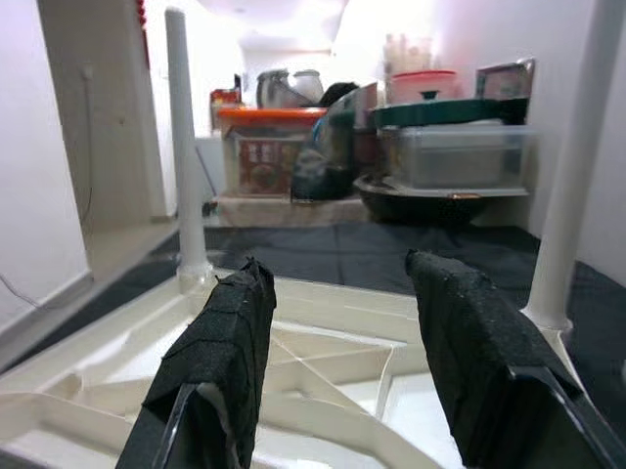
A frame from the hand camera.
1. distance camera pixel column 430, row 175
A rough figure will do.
About 0.90 m
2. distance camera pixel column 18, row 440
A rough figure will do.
About 0.29 m
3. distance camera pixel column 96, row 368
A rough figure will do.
About 0.38 m
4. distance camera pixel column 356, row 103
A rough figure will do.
About 1.26 m
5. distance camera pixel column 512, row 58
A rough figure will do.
About 0.93 m
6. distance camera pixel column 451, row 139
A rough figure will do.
About 0.87 m
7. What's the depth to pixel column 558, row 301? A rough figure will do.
About 0.45 m
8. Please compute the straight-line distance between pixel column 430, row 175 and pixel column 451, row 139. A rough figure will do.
About 0.09 m
